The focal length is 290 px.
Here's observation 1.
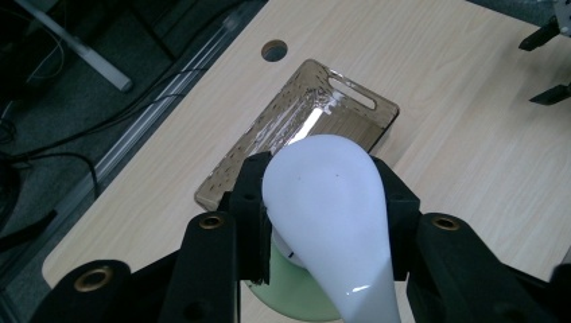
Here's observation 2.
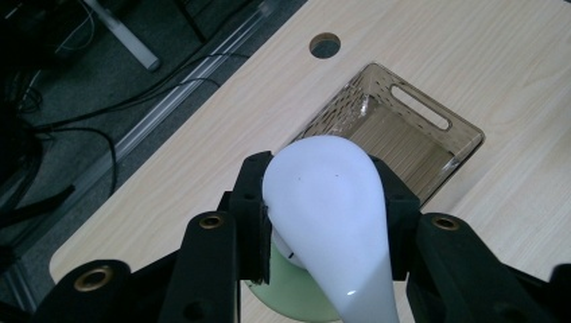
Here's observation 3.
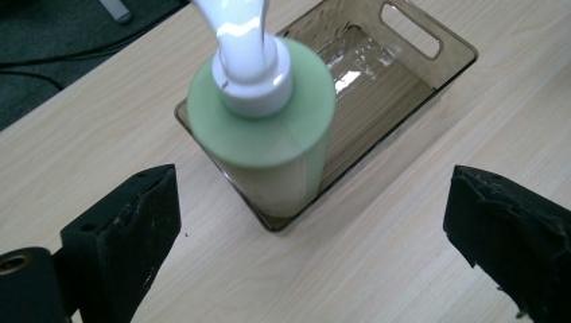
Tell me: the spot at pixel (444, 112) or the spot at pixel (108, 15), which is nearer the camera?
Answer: the spot at pixel (444, 112)
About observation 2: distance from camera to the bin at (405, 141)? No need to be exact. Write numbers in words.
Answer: three hundred ninety-one millimetres
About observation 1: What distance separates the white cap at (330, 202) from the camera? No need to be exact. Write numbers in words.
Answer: eighty millimetres
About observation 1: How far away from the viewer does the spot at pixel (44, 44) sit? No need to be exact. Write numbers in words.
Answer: one thousand five hundred thirty-one millimetres
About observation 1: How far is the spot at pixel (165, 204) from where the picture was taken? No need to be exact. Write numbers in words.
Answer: four hundred seventy-nine millimetres
